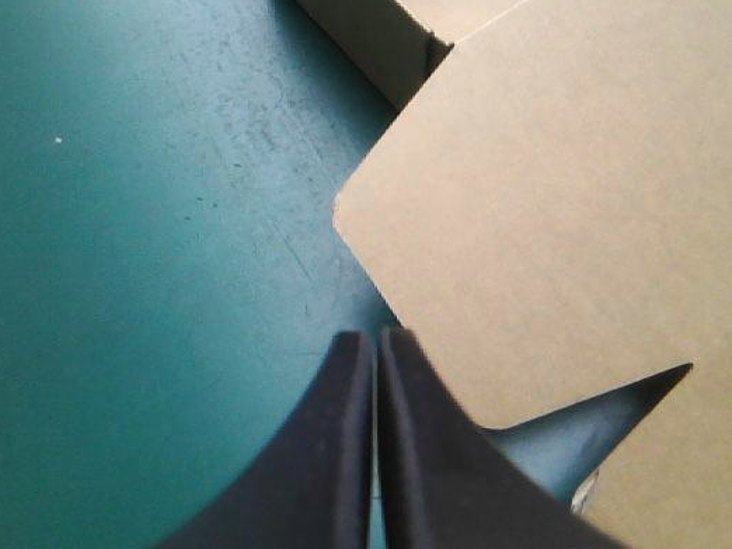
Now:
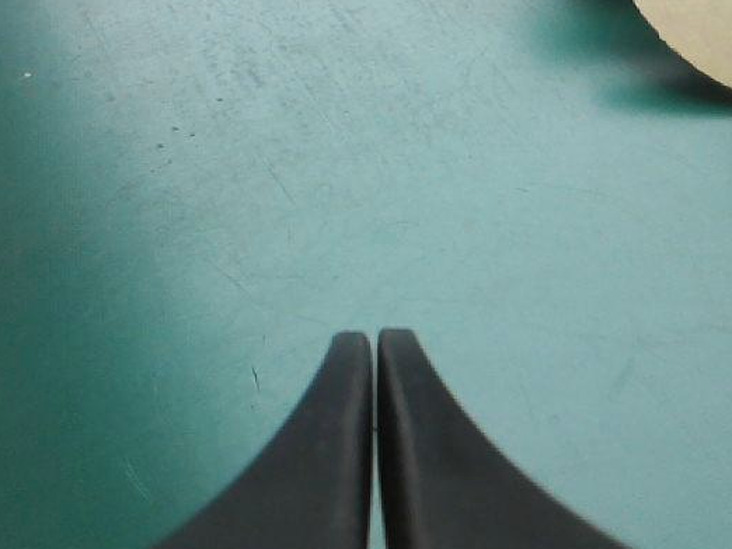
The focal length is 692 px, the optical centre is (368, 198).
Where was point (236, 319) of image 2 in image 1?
[265, 396]
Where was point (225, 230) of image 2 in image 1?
[251, 308]
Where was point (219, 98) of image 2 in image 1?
[236, 164]
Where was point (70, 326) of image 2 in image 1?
[129, 404]
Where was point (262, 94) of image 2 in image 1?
[275, 159]
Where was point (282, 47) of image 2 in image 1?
[291, 102]
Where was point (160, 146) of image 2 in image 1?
[187, 219]
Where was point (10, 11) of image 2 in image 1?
[32, 63]
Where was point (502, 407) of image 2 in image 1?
hidden
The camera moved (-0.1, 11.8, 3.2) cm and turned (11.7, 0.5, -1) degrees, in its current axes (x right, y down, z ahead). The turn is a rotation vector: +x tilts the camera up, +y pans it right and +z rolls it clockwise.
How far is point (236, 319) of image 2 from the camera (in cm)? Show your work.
Match in image 1: (265, 396)
Lens distortion: small
With the camera's turn undone = (265, 396) rotated by (-11.7, -0.5, 1) degrees = (245, 559)
Disparity in y = 559 - 319 = 240 px
Pixels from centre = 559 - 198 = 361 px
Depth = (focal length × move down - pixels from centre × move ahead) / disparity = (692 × 11.8 - 361 × 3.2) / 240 = (8165.6 - 1155.2) / 240 = 7010.4 / 240 = 29.2 cm
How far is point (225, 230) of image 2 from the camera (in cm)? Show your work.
Match in image 1: (251, 308)
Lens distortion: small
With the camera's turn undone = (251, 308) rotated by (-11.7, -0.5, 1) degrees = (235, 458)
Disparity in y = 458 - 230 = 228 px
Pixels from centre = 458 - 198 = 260 px
Depth = (focal length × move down - pixels from centre × move ahead) / disparity = (692 × 11.8 - 260 × 3.2) / 228 = (8165.6 - 832) / 228 = 7333.6 / 228 = 32.2 cm
